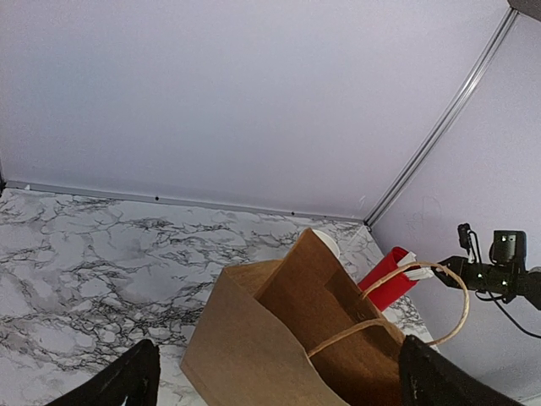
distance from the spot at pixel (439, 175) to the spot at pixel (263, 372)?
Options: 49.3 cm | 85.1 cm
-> 85.1 cm
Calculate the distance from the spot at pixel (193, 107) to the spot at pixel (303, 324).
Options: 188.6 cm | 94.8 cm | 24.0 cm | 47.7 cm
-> 47.7 cm
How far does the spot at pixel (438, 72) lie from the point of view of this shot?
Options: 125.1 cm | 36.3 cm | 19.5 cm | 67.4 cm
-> 67.4 cm
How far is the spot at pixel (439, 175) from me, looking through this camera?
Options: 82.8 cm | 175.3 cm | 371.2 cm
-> 82.8 cm
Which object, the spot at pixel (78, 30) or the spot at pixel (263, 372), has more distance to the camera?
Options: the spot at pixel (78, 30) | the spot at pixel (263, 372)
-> the spot at pixel (78, 30)
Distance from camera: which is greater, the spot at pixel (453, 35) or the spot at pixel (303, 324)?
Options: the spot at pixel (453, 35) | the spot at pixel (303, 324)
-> the spot at pixel (453, 35)
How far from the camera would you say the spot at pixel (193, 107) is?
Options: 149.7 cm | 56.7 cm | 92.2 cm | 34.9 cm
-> 56.7 cm
